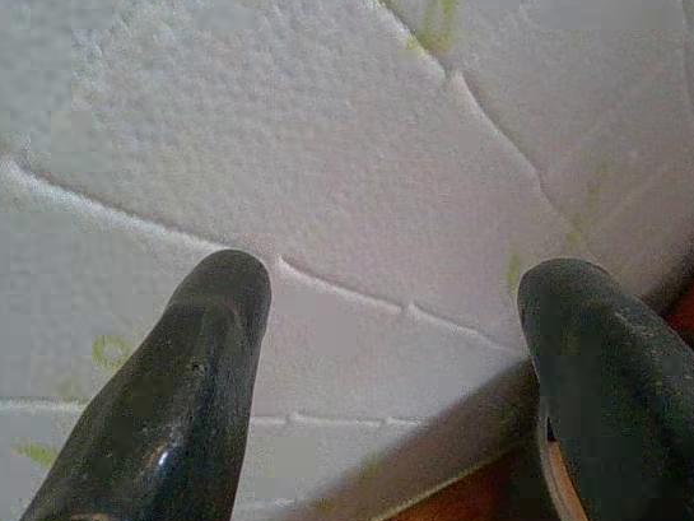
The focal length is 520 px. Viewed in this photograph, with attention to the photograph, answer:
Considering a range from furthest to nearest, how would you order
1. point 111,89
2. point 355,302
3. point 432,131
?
point 355,302
point 432,131
point 111,89

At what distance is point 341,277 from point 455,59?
0.435 ft

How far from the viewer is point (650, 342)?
67mm

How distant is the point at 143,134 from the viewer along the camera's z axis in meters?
0.192

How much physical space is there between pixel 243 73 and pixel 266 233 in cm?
8.2

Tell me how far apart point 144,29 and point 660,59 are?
0.904 feet

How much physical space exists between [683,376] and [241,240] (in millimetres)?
208

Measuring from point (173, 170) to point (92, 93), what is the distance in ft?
0.137

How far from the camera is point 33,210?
19.5 centimetres

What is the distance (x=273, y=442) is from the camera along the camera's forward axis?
15.51 inches

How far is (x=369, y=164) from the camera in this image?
24.8 cm

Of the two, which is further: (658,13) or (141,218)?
(658,13)

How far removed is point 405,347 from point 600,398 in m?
0.313

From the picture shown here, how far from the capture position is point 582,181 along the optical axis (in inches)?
13.28

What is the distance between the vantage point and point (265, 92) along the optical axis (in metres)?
0.201

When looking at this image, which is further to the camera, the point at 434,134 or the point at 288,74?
the point at 434,134

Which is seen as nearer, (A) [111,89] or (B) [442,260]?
(A) [111,89]

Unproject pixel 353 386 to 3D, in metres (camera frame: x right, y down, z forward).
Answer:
(0.004, 0.096, 0.388)

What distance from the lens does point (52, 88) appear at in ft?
0.557

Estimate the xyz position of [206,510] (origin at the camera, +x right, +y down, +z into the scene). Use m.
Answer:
(-0.018, 0.032, 0.066)

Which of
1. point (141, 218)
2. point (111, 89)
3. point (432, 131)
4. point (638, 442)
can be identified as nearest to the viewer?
point (638, 442)

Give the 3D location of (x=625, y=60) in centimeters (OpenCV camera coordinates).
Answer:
(15.3, -11.0, 27.5)

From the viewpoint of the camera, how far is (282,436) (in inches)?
15.44
